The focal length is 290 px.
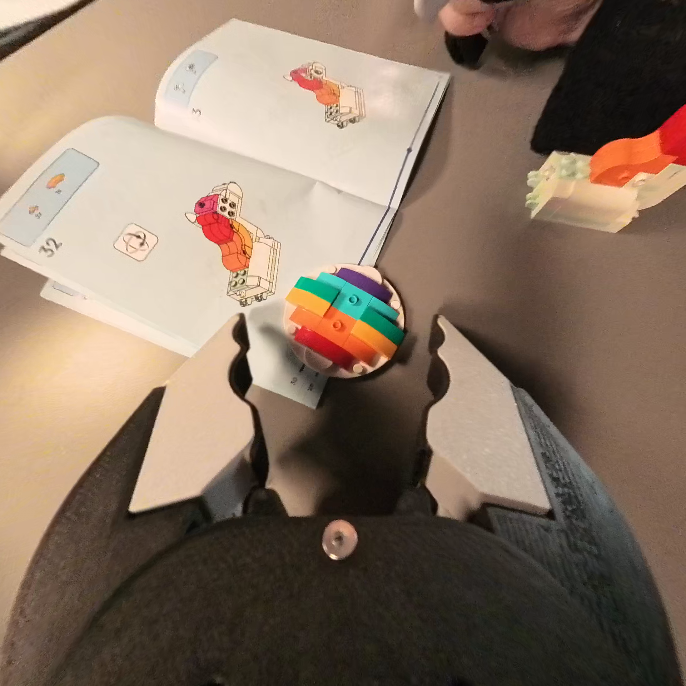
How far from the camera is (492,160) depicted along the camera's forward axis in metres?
0.185

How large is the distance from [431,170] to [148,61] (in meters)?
0.226

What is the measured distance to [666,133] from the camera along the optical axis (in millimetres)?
131

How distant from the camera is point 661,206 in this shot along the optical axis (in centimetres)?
17.4

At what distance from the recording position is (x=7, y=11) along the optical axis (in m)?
0.223

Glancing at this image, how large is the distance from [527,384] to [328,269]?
0.121 metres

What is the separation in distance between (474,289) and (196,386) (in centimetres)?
14.6

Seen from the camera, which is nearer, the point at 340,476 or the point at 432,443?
the point at 432,443

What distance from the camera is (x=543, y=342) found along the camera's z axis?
0.153 meters

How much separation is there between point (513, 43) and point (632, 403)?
0.778 feet

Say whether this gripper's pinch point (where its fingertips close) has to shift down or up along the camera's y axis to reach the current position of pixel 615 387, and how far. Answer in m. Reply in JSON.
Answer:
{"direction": "down", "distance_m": 0.038}

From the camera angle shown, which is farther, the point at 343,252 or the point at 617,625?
the point at 343,252

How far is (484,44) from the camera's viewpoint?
0.629ft

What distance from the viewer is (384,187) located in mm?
174

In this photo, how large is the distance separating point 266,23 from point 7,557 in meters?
0.369

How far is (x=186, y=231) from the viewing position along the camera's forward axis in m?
0.168

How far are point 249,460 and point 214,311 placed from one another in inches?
4.48

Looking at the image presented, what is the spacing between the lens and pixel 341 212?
0.172 m

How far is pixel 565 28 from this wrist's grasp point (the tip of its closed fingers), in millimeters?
222

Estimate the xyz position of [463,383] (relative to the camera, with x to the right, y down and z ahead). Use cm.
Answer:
(3.8, 1.3, 9.0)

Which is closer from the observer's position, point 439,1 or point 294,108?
point 439,1

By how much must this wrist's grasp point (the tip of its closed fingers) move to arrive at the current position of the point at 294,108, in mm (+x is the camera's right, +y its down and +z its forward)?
(-32, -139, 37)

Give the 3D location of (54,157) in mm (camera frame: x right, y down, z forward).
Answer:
(-182, -117, 182)

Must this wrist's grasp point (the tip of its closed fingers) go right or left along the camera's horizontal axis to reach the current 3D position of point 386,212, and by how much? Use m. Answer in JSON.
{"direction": "right", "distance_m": 0.026}

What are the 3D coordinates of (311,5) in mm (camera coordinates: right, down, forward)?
(-25, -267, 228)

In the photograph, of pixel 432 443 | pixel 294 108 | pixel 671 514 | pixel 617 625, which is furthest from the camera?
pixel 294 108

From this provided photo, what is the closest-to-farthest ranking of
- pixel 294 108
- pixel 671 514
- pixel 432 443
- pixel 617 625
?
pixel 617 625 < pixel 432 443 < pixel 671 514 < pixel 294 108
